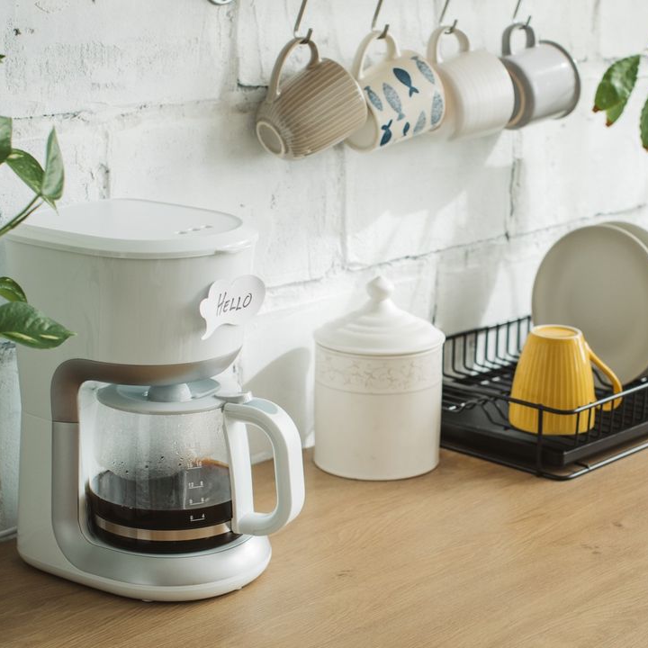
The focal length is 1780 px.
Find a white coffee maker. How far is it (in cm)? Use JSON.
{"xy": [145, 404], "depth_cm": 140.0}
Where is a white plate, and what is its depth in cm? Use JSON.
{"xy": [606, 296], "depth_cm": 187.1}
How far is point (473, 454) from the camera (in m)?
1.74
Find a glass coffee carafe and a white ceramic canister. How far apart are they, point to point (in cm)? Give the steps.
Glass coffee carafe: at (184, 467), depth ≈ 143.9 cm
White ceramic canister: at (378, 392), depth ≈ 164.2 cm
Gap in the image plane ≈ 15.8 cm
Depth gap = 164.2 − 143.9 = 20.3 cm
Straight-line distance = √(gap in the image plane² + depth gap²) = √(15.8² + 20.3²) = 25.7 cm
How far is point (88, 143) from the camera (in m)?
1.51
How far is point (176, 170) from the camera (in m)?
1.58
